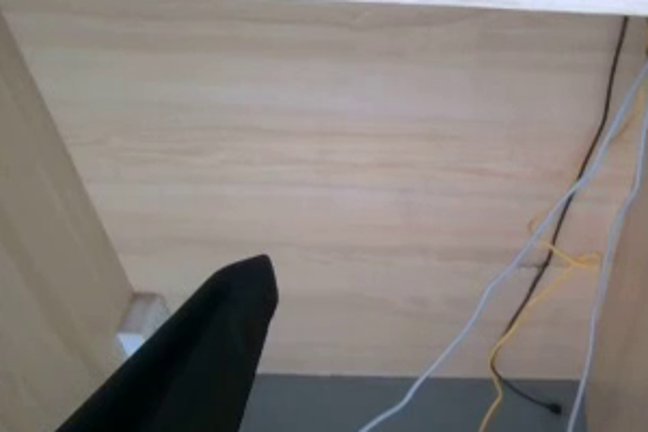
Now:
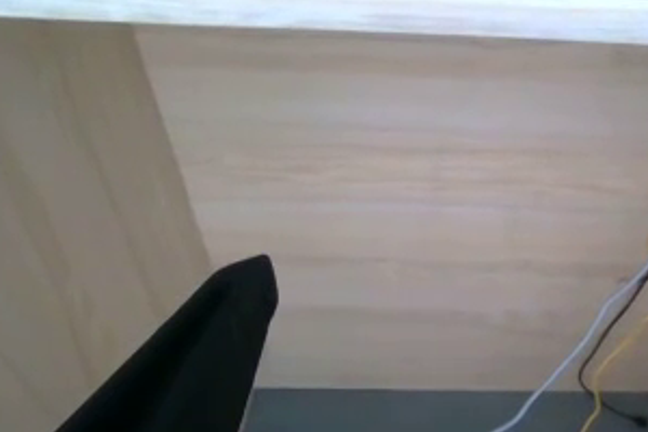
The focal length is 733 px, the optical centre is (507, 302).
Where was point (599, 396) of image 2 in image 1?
[514, 383]
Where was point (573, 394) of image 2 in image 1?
[481, 380]
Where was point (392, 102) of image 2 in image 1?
[265, 83]
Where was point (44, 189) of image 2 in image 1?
out of view
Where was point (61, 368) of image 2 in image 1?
out of view
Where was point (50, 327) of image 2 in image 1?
out of view
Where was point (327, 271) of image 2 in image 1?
[227, 253]
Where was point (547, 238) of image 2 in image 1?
[440, 222]
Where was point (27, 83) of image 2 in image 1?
out of view
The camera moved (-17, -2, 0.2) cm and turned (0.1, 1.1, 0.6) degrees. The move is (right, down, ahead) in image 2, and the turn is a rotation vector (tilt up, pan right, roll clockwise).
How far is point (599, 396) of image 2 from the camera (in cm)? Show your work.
Same point in image 1: (514, 383)
Lens distortion: small
Corrected for the turn = (514, 383) rotated by (-0.1, -1.1, -0.6) degrees = (501, 384)
Disparity in x = 501 - 599 = -98 px
Pixels from centre = 501 - 507 = -6 px
Depth = (focal length × move right - pixels from centre × move ahead) / disparity = (733 × (-17) - (-6) × 0.2) / (-98) = (-12461 - (-1.2)) / (-98) = -12459.8 / (-98) = 127.1 cm
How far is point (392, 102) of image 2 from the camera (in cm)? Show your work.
Same point in image 1: (265, 83)
Lens distortion: small
Corrected for the turn = (265, 83) rotated by (-0.1, -1.1, -0.6) degrees = (247, 86)
Disparity in x = 247 - 392 = -145 px
Pixels from centre = 247 - 507 = -260 px
Depth = (focal length × move right - pixels from centre × move ahead) / disparity = (733 × (-17) - (-260) × 0.2) / (-145) = (-12461 - (-52)) / (-145) = -12409 / (-145) = 85.6 cm
